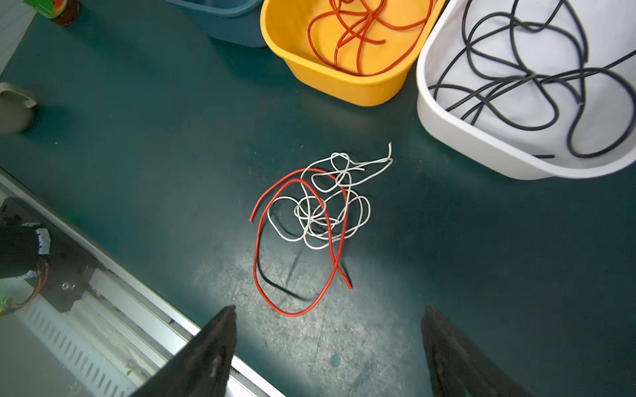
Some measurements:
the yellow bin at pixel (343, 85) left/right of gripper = right
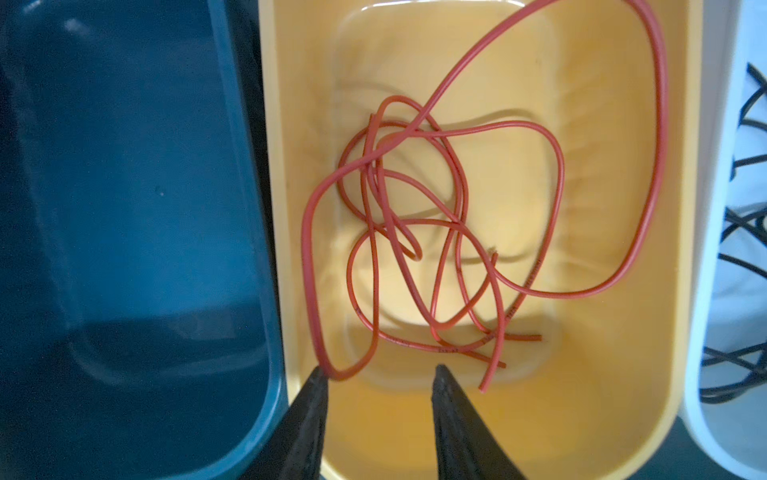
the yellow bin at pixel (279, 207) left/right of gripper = left
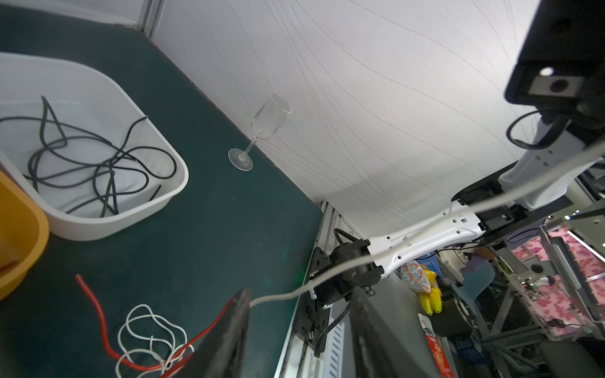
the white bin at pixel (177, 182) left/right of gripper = left
